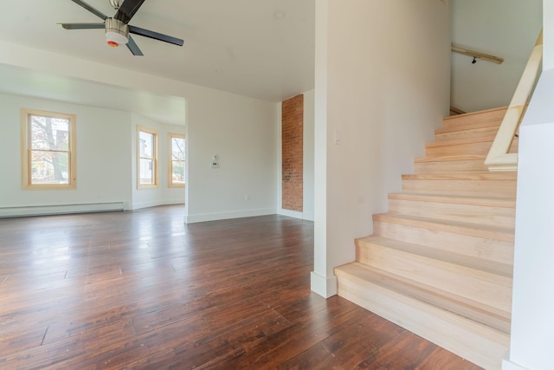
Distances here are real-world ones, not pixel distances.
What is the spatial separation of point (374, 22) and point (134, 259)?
136 inches

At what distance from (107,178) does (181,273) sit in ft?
18.6

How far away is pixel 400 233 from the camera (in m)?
2.04

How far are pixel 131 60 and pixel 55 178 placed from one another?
4.36 meters

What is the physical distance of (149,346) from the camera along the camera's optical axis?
131 centimetres

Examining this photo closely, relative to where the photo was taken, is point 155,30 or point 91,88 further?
point 91,88

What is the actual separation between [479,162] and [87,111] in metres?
8.03

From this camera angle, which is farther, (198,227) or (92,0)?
(198,227)

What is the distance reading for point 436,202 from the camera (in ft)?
6.77

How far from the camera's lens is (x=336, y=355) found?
123 cm

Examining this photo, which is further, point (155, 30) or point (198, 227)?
point (198, 227)

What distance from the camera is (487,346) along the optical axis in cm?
116

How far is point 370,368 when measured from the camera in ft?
3.78

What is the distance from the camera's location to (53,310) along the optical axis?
1646mm

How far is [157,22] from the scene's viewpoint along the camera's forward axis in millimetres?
2801

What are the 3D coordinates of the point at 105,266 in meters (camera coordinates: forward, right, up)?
(2.47, -1.78, -0.84)

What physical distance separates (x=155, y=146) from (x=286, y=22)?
6.40 metres

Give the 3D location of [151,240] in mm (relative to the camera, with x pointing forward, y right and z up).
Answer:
(3504, -1854, -815)

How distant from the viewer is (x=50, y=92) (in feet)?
16.8

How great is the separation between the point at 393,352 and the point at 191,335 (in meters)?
1.12

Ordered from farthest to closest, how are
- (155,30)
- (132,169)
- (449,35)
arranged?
1. (132,169)
2. (449,35)
3. (155,30)

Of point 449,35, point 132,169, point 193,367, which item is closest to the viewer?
point 193,367

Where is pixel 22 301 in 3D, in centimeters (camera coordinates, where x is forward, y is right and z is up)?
(175, -188, -86)
